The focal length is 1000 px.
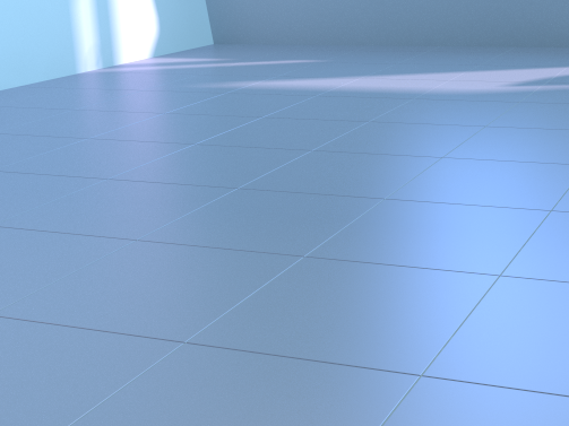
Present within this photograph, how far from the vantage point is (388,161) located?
243cm

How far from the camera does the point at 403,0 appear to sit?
4582 millimetres

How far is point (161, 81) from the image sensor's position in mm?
3918

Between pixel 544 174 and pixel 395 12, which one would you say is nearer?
pixel 544 174

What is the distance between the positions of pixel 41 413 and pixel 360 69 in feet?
9.46

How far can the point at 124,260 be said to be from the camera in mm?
1822

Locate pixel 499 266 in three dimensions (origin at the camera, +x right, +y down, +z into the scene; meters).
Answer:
(0.36, 0.09, 1.66)

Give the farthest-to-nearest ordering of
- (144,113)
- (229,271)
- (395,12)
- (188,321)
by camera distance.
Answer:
1. (395,12)
2. (144,113)
3. (229,271)
4. (188,321)

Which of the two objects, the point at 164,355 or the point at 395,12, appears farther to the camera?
the point at 395,12

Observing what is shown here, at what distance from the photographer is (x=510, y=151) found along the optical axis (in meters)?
2.45

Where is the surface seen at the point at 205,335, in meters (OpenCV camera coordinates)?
(-0.11, 0.17, 1.47)

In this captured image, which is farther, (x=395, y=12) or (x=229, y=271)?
(x=395, y=12)

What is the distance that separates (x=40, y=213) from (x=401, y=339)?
104cm

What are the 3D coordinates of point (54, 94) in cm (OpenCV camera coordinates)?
(-84, -44, 375)

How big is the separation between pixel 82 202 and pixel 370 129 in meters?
0.92

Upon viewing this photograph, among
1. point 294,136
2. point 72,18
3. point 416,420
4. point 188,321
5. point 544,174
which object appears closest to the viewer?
point 416,420

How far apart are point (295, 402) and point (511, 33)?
11.4 feet

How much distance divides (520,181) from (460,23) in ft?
8.08

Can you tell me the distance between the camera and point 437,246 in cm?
178

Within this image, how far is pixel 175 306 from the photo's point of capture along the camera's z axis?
1.58 m

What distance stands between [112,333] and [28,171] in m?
1.16

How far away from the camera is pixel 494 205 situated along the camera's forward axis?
2010mm

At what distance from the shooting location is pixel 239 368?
1.35 m
